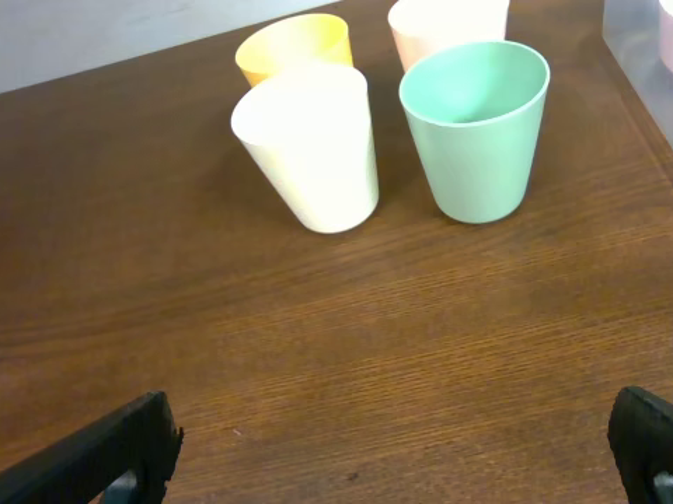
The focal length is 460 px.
Is this statement true or false: the yellow cup at pixel 302,39 is not to the left of the green cup at pixel 473,90?
False.
After a left-right flip of the picture, where would the yellow cup at pixel 302,39 sit relative to the green cup at pixel 473,90: right or left?
Right.
Does a band rising from the image's bottom edge touch the white cup at pixel 302,121 before it touches the yellow cup at pixel 302,39?
Yes.
